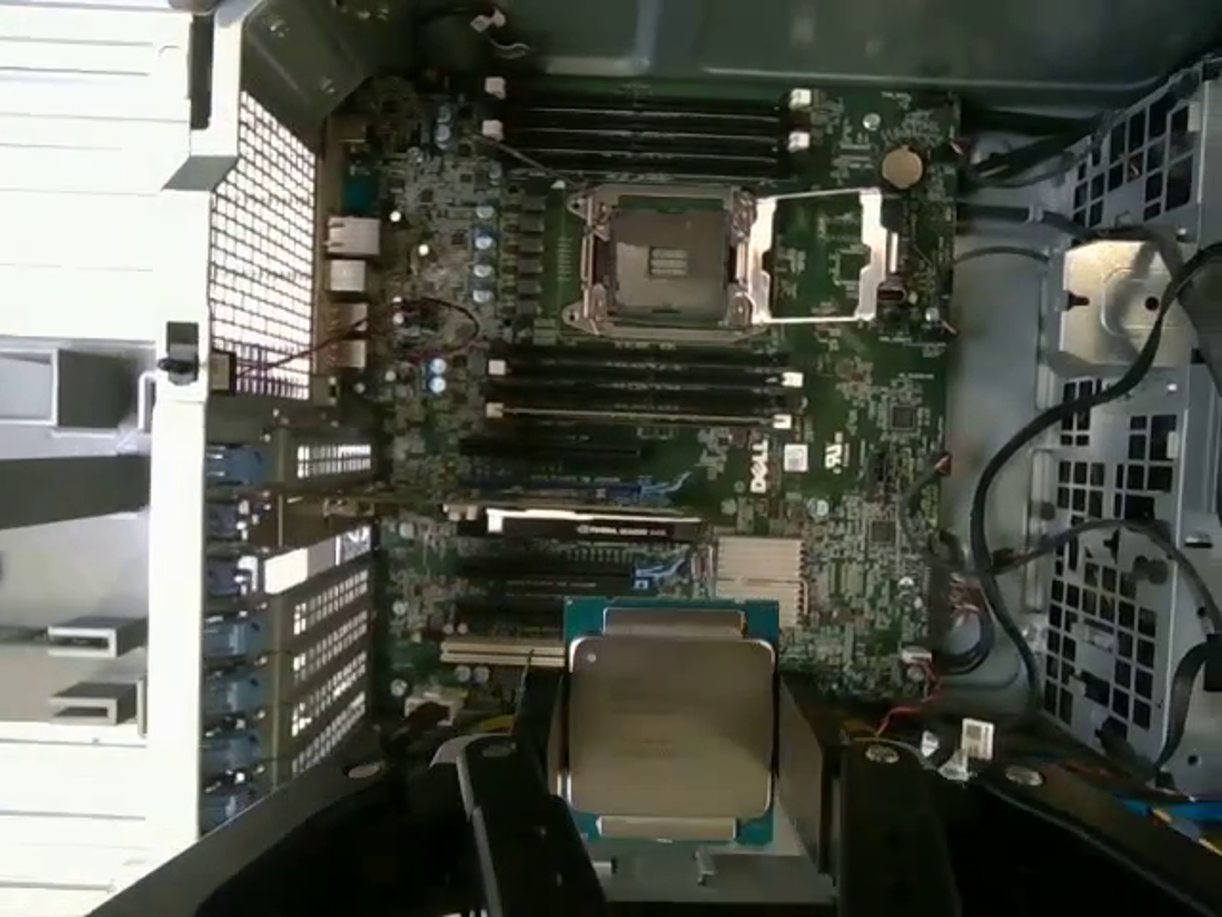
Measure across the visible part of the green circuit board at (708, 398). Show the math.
Actual span ~ 29.0 cm
Edges: (371, 393), (944, 403)
Span in the image = sqrt((944 - 371)**2 + (403 - 393)**2) = 573 px
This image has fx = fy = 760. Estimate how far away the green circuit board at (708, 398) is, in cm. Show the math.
Distance = focal length * actual span / span in the image = 760 * 29.0 / 573 = 38.5 cm
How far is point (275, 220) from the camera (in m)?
0.302
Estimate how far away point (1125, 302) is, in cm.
29.8
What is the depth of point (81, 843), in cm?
41.8
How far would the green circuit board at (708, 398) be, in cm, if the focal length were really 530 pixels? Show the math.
Distance = focal length * actual span / span in the image = 530 * 29.0 / 573 = 26.8 cm
